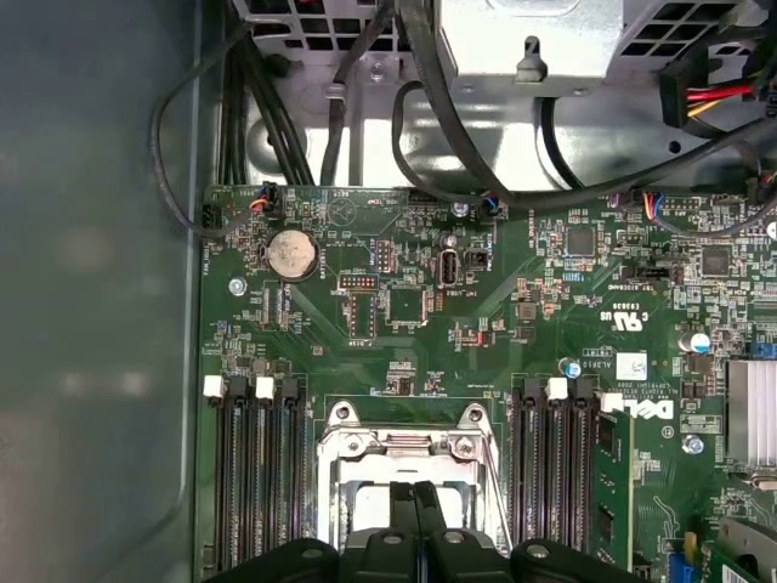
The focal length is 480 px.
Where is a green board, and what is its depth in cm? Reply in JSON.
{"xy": [551, 288], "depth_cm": 20.5}
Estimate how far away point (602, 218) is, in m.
0.205
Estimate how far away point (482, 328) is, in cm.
20.4
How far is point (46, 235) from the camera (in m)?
0.118
